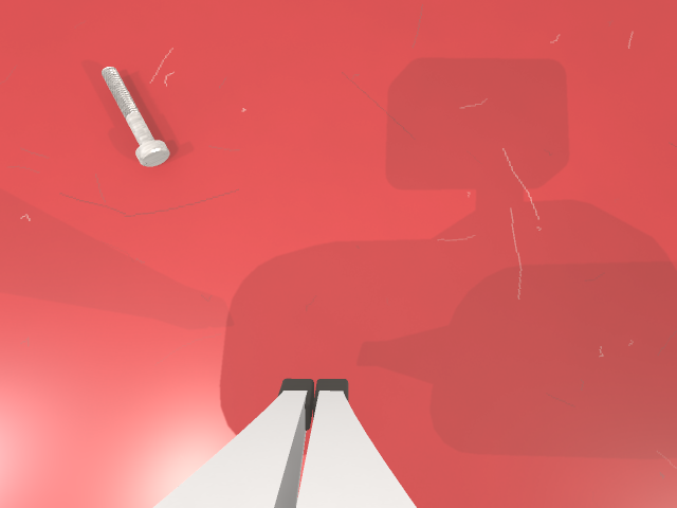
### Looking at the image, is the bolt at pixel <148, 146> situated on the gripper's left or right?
left

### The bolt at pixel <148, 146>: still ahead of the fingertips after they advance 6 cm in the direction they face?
no

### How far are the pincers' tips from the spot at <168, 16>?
~16.3 cm

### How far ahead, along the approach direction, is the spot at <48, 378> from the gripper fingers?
~1.8 cm

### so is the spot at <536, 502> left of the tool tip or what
no

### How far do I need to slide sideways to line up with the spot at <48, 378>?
left 9.6 cm

